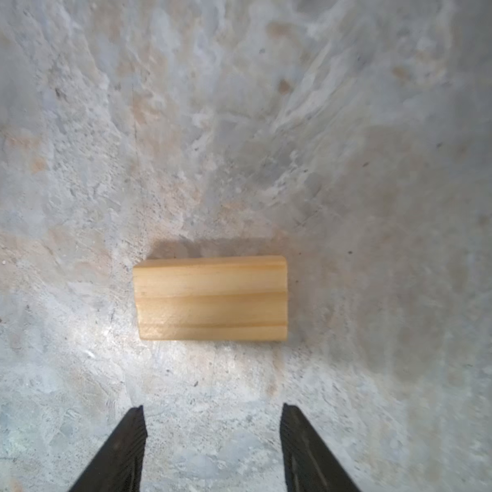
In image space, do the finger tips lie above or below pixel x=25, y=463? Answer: Above.
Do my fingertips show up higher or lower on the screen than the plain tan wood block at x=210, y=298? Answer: Lower.
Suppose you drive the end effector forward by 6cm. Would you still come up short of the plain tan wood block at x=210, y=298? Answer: No.
